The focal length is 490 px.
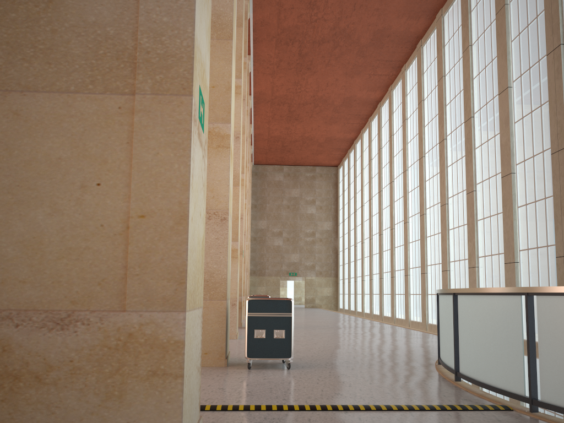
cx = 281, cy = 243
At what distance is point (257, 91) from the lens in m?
38.1

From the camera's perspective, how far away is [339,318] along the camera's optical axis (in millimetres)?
33441

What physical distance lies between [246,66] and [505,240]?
15305 mm

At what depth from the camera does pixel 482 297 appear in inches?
321

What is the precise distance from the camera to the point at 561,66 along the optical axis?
52.6ft

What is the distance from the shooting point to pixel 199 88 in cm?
518

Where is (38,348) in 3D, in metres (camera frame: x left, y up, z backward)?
(2.19, -0.94, -4.38)

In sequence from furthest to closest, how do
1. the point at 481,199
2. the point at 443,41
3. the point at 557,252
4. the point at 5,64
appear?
the point at 443,41, the point at 481,199, the point at 557,252, the point at 5,64

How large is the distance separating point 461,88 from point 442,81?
244 cm

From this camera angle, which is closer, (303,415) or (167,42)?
(167,42)

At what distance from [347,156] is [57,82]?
50788mm

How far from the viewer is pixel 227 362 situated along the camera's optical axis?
11.3 m

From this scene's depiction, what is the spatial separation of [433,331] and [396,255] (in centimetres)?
869

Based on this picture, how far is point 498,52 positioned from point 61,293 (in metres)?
21.1

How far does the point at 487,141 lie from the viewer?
70.2 feet

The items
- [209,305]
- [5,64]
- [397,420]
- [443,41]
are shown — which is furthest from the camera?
[443,41]

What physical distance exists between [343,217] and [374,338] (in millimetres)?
37756

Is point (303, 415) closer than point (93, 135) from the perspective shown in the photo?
No

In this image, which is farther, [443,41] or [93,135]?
[443,41]

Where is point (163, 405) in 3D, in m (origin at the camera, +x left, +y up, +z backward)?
(1.06, -1.46, -4.39)

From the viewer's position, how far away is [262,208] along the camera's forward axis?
194 ft

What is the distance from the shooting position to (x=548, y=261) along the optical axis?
1677cm

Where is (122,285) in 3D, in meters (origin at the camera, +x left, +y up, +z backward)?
(1.48, -0.39, -4.51)
